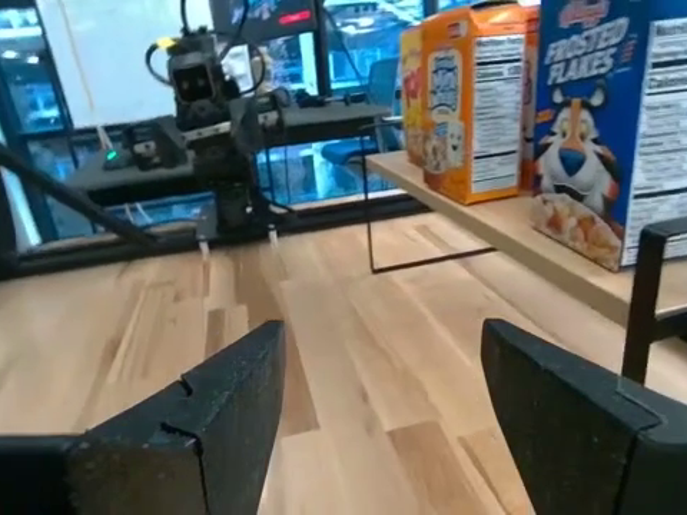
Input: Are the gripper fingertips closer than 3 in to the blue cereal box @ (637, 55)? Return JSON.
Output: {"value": false}
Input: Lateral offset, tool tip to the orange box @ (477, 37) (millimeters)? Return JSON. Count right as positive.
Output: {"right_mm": 68}
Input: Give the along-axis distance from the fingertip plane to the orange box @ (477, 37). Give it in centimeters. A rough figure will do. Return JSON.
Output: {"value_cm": 21}
